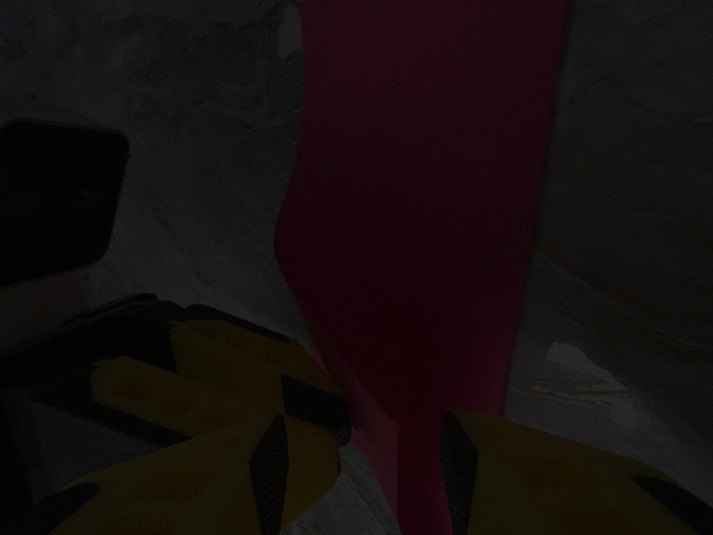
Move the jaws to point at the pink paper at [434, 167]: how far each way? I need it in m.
0.021 m right, then 0.045 m up
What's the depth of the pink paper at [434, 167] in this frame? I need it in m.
roughly 0.123 m
